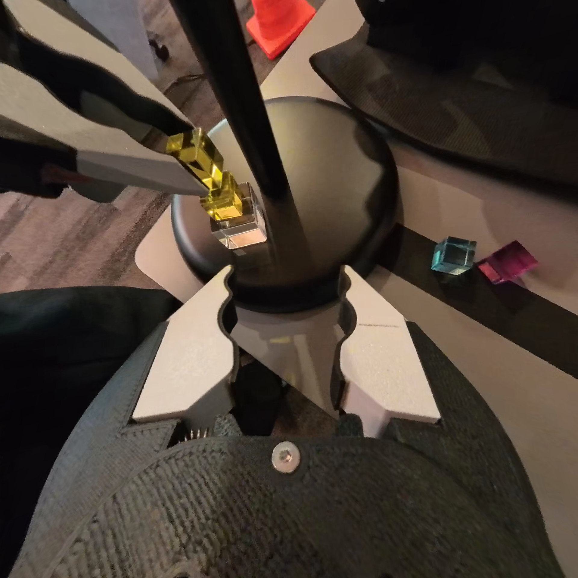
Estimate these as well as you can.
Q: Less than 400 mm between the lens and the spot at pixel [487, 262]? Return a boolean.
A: true
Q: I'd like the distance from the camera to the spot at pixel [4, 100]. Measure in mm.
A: The spot at pixel [4, 100] lies at roughly 95 mm from the camera.
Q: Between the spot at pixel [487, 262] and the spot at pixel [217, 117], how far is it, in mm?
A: The Euclidean distance from the spot at pixel [217, 117] to the spot at pixel [487, 262] measures 1438 mm.
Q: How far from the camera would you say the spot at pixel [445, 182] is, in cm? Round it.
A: Along the camera's viewing axis, the spot at pixel [445, 182] is 25 cm out.
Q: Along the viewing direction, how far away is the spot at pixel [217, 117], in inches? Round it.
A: The estimated depth of the spot at pixel [217, 117] from the camera is 49 in.
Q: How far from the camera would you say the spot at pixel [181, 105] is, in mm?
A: In camera coordinates, the spot at pixel [181, 105] has a depth of 1297 mm.
